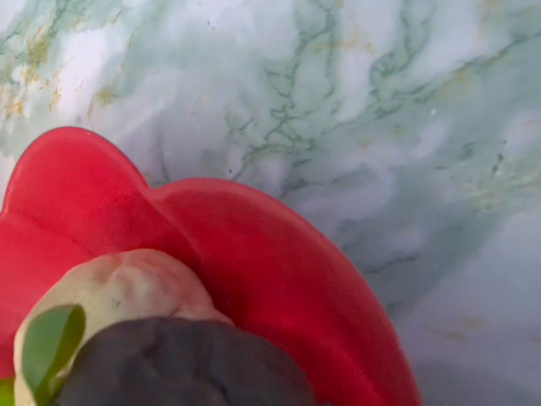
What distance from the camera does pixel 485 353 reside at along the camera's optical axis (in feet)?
0.493

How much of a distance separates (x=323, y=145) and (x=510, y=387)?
75 millimetres

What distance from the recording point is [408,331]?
159 millimetres

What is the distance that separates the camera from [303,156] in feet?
0.551

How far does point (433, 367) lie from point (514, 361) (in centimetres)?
1.9

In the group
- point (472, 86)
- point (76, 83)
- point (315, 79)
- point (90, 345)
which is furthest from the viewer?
point (76, 83)

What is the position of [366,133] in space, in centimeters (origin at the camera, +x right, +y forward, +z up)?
(2.6, 15.7, 2.0)

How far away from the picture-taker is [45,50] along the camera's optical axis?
0.762ft

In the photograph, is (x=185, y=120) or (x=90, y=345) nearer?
(x=90, y=345)

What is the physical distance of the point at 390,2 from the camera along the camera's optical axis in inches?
5.88

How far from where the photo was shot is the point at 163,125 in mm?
197

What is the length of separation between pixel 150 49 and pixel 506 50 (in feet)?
0.401

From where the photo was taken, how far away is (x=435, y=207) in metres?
0.151

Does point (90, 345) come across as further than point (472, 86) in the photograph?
No

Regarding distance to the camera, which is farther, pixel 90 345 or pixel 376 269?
pixel 376 269

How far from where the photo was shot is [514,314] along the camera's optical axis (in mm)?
146

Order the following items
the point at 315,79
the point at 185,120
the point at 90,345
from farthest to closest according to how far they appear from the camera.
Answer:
the point at 185,120
the point at 315,79
the point at 90,345

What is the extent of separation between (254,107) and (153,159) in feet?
0.170

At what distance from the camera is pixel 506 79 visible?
139 millimetres

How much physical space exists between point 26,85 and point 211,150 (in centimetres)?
13.0

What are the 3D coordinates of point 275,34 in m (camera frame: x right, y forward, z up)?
(0.001, 0.168, 0.053)

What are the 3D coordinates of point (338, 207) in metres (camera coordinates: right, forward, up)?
(0.019, 0.165, -0.001)

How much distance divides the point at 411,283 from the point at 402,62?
58 millimetres
